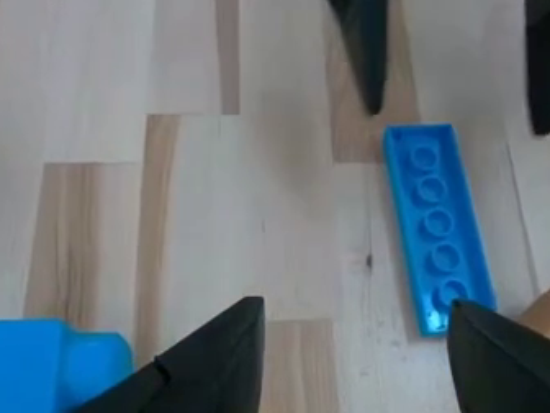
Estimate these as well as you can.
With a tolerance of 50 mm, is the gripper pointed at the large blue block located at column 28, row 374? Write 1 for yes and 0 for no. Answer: 0
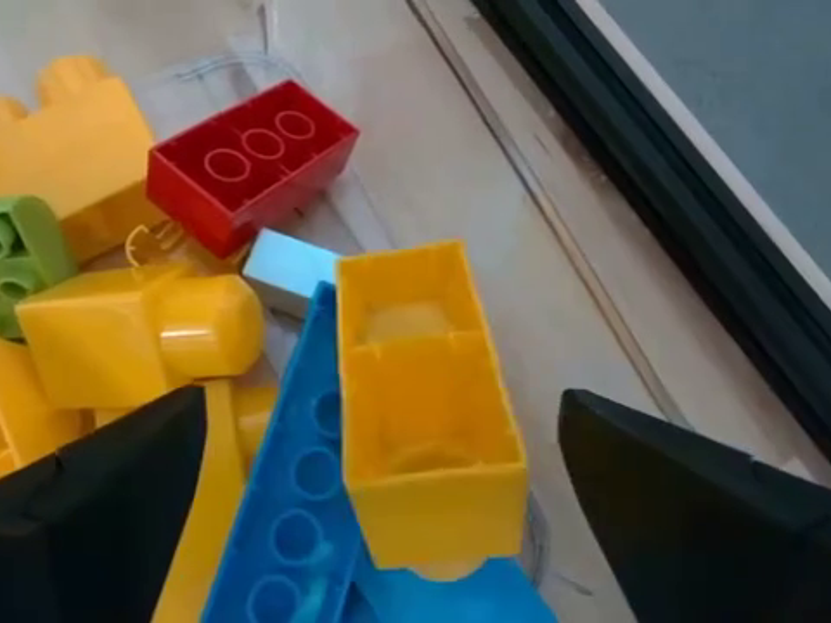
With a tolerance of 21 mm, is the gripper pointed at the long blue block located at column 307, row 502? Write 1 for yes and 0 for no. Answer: 0
